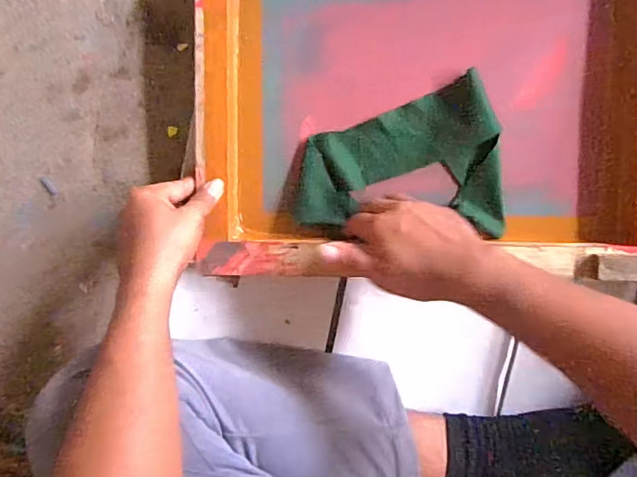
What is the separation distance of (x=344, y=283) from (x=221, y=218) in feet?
0.492

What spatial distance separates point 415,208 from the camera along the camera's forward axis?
0.457m

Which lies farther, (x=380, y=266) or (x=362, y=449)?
(x=362, y=449)

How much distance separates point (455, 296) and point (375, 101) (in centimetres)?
23.1

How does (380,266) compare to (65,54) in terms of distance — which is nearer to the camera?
(380,266)

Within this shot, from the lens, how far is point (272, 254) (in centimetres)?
51.7

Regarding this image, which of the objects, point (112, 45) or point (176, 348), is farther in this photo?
point (112, 45)

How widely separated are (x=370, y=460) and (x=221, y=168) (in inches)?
12.93

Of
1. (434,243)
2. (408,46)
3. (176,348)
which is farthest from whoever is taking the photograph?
(408,46)

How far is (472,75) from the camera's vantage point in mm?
492

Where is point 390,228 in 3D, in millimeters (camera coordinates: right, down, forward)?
(62, -10, 443)

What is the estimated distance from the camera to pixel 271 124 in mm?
531

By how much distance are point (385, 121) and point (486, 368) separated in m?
0.286

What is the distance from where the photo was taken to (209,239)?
0.511 meters

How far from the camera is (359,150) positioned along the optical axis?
52.1cm

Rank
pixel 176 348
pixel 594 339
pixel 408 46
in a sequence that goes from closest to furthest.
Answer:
pixel 594 339 < pixel 176 348 < pixel 408 46

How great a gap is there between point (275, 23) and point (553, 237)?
368 millimetres

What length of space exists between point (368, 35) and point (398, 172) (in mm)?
146

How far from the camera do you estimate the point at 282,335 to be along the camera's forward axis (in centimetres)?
53.7

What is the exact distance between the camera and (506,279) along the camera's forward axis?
40.7cm

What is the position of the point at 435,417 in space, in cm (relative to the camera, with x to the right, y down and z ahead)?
(11.8, 18.1, 52.7)

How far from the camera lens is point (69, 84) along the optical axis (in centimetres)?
55.7

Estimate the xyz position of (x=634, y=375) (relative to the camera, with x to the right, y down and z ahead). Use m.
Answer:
(0.221, 0.095, 0.365)
